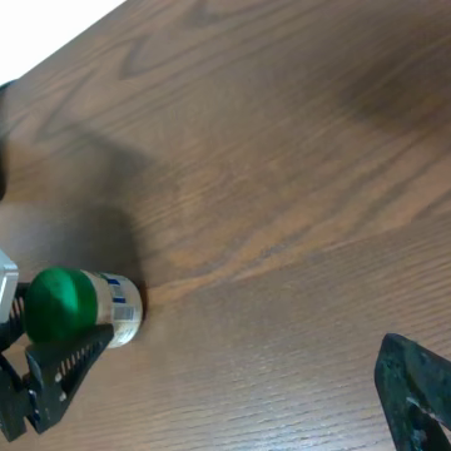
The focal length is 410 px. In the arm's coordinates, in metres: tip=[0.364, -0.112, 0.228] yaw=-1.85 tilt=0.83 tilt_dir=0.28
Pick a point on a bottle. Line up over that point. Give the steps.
Bottle: pixel (77, 307)
Where the gripper would land: (331, 341)
Gap right in the picture ≈ -0.159 m
Gap up in the picture ≈ 0.023 m
Picture right, in the arm's axes = (cos(yaw), sin(yaw)) = (cos(-1.85), sin(-1.85)) = (-0.276, -0.961)
Picture up, in the arm's axes = (-sin(yaw), cos(yaw)) = (0.961, -0.276)
Move = gap right × picture right + gap up × picture up = -0.159 × (-0.276, -0.961) + 0.023 × (0.961, -0.276) = (0.066, 0.146) m
New position = tip + move = (0.364, -0.112) + (0.066, 0.146) = (0.430, 0.034) m
Length of the move = √(0.066² + 0.146²) = 0.160 m
Lined up to begin with (within 0.02 m)? 0.160 ≥ 0.02, so no
